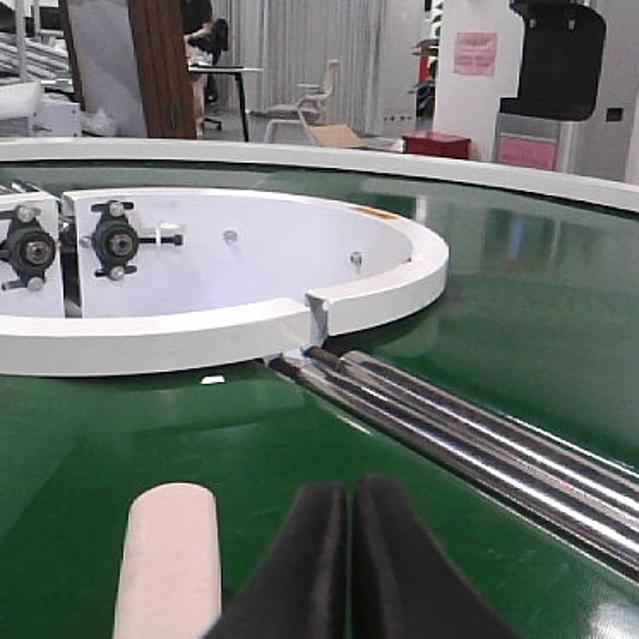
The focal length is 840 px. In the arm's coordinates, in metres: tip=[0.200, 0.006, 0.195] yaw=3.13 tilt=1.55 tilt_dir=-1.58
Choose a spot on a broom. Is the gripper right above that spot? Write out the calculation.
Broom: pixel (165, 597)
Where the gripper would land: below the picture
Error right in the picture ≈ -0.057 m
Error up in the picture ≈ 0.152 m
Picture right, in the arm's axes = (cos(yaw), sin(yaw)) = (cos(3.13), sin(3.13)) = (-1.000, 0.012)
Picture up, in the arm's axes = (-sin(yaw), cos(yaw)) = (-0.012, -1.000)
Move = error right × picture right + error up × picture up = -0.057 × (-1.000, 0.012) + 0.152 × (-0.012, -1.000) = (0.055, -0.153) m
New position = tip + move = (0.200, 0.006) + (0.055, -0.153) = (0.255, -0.147) m
Distance to move = √(0.055² + (-0.153)²) = 0.163 m
Lined up (within 0.02 m)? 0.163 ≥ 0.02, so no
